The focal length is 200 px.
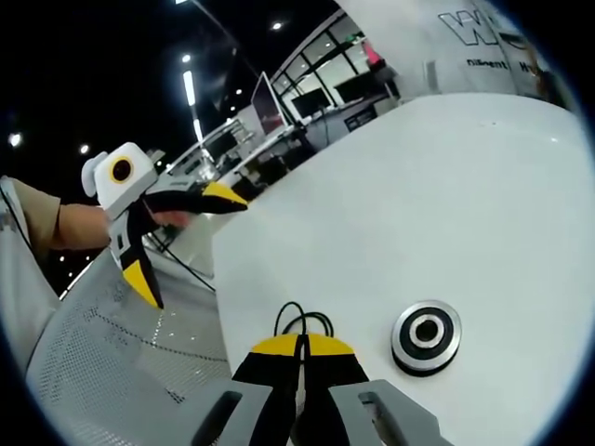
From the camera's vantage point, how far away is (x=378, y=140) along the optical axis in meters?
0.414

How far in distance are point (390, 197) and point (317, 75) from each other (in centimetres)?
391.6

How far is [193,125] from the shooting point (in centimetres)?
326.4

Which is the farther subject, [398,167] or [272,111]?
[272,111]

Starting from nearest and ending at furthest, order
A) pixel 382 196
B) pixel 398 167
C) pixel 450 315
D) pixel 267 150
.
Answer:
1. pixel 450 315
2. pixel 382 196
3. pixel 398 167
4. pixel 267 150

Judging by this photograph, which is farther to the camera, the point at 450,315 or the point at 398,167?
the point at 398,167

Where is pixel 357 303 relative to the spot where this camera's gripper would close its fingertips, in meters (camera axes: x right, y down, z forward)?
(0.041, -0.009, 0.018)

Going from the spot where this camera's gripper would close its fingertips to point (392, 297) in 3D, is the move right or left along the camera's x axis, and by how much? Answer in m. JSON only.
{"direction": "right", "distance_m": 0.065}

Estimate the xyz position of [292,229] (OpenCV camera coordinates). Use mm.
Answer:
(-11, -8, 287)

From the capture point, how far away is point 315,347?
86mm

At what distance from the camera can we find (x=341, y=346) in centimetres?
8.5

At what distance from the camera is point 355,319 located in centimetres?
13.3

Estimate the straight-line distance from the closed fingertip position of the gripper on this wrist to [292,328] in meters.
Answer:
0.036

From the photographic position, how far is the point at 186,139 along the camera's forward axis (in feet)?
11.434

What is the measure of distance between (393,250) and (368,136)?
0.454 metres

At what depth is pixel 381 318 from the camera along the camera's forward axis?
12.2cm

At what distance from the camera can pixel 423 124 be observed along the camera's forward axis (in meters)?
0.362

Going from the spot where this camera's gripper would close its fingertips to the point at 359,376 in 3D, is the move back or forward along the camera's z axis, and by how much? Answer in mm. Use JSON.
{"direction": "back", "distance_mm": 67}

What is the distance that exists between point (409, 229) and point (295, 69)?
14.356ft

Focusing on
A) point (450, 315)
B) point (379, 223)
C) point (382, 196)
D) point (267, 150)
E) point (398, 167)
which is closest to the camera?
point (450, 315)

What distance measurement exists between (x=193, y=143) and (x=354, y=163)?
182.41 inches

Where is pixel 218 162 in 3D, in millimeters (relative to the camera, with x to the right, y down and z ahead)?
(-1457, -1328, 3156)

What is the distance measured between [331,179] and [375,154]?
0.358ft

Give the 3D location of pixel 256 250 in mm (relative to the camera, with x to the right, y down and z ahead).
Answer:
(-68, 23, 301)

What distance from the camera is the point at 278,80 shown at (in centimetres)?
335.2

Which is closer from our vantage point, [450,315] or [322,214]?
[450,315]

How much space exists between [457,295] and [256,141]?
4253 mm
